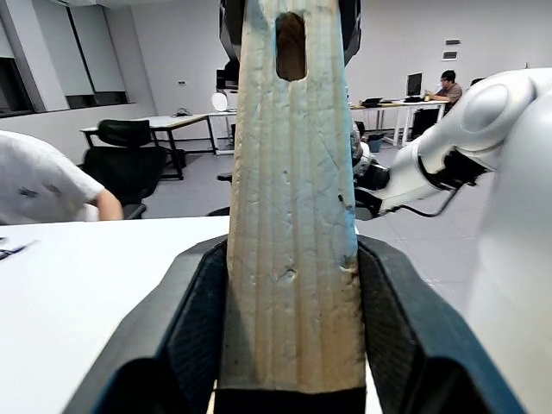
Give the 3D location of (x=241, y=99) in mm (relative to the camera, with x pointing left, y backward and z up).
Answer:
(15, -95, 45)

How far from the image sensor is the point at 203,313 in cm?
6.5

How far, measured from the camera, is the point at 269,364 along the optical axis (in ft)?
0.23

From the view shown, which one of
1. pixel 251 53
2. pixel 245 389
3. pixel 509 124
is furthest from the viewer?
pixel 509 124

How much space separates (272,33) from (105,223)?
828 millimetres

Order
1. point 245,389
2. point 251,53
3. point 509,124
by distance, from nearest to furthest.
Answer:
point 245,389 → point 251,53 → point 509,124

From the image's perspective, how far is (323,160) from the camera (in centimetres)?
8.5

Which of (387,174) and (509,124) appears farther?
(387,174)

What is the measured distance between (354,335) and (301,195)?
0.04m

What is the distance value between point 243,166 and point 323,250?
0.124ft

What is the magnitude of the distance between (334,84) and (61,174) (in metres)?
1.09

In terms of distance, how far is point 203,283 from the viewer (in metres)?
0.07

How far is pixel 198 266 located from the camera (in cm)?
6.9

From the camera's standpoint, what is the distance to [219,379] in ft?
0.23

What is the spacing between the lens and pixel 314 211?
0.08 m

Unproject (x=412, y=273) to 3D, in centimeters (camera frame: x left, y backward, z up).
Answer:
(-3.2, -6.4, -1.2)

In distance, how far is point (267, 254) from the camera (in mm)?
78

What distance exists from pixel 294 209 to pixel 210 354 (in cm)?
4.6

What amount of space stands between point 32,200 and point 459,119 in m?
1.18

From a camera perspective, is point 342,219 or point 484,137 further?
point 484,137

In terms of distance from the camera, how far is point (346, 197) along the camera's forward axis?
0.08m

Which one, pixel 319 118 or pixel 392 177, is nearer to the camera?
pixel 319 118

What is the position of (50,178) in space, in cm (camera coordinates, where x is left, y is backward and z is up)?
(77.0, -86.3, 15.0)
